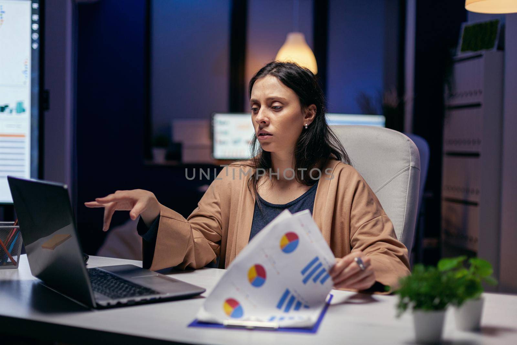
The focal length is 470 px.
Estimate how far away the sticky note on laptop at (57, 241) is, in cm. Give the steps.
Edge pixels: (41, 247), (70, 235)
True size: about 5.9 cm
Size in pixels = sqrt((70 - 41)^2 + (247 - 235)^2) = 31 px
Depth = focal length * true size / size in pixels = 470 * 5.9 / 31 = 89.5 cm
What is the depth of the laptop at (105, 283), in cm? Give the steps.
Edge pixels: (8, 177), (175, 300)
True size: about 40.3 cm
Size in pixels = sqrt((175 - 8)^2 + (300 - 177)^2) = 207 px
Depth = focal length * true size / size in pixels = 470 * 40.3 / 207 = 91.5 cm
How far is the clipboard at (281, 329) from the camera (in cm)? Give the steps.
Edge pixels: (187, 327), (332, 300)
True size: about 24.2 cm
Size in pixels = sqrt((332 - 187)^2 + (327 - 300)^2) = 147 px
Depth = focal length * true size / size in pixels = 470 * 24.2 / 147 = 77.4 cm
